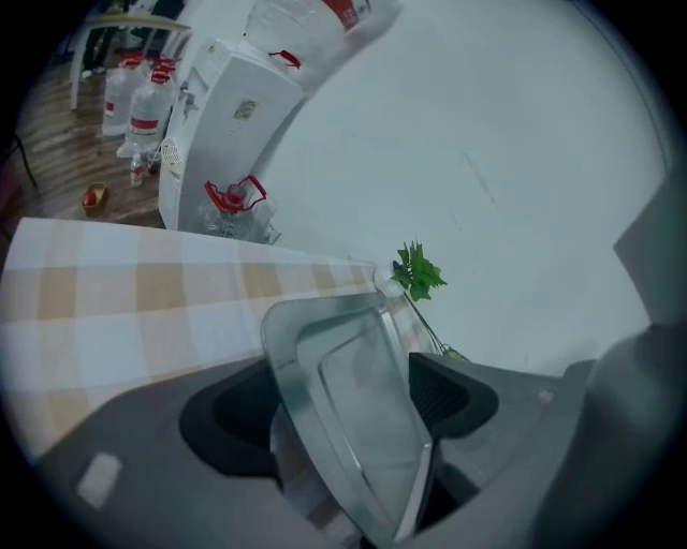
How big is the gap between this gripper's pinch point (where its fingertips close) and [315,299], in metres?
0.060

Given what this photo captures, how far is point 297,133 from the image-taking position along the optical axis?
0.414 m

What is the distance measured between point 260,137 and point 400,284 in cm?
63.3

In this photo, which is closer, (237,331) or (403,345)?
(237,331)

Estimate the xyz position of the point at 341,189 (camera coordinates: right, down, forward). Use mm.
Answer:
(-9, -259, 447)

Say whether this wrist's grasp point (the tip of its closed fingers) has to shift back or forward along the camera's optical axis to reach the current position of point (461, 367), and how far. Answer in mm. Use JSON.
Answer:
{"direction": "back", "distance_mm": 58}

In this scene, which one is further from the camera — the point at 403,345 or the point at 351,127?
the point at 351,127

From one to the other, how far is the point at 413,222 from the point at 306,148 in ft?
1.327

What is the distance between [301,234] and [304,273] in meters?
0.451

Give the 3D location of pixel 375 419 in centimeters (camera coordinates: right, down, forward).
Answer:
(3.2, 15.5, 13.9)

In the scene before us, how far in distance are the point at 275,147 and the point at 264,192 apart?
0.565 feet

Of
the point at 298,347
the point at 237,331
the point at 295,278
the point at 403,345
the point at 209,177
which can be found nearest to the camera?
the point at 237,331

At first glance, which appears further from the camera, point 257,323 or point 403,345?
point 403,345

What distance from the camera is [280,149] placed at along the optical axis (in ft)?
1.497

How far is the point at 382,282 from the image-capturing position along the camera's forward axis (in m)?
0.242

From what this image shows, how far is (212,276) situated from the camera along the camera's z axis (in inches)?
3.67

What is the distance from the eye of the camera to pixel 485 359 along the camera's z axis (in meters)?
0.472

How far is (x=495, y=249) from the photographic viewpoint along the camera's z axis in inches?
13.56

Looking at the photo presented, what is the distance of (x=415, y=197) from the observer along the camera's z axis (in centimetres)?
38.2

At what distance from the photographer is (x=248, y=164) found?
1.591 ft

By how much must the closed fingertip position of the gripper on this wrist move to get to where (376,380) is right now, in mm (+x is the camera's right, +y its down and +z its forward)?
(28, 68, 59)

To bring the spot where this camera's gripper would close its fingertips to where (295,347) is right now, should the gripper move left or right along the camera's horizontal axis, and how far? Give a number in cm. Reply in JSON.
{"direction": "left", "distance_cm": 4.5}

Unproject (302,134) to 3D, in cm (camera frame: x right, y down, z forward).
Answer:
(-13.7, -45.5, 41.2)

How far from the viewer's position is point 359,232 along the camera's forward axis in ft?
1.582

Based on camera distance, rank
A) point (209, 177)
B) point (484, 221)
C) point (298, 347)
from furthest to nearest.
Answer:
point (209, 177) → point (484, 221) → point (298, 347)

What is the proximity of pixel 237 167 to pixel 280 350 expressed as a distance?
2.219ft

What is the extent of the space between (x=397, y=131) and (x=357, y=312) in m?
0.456
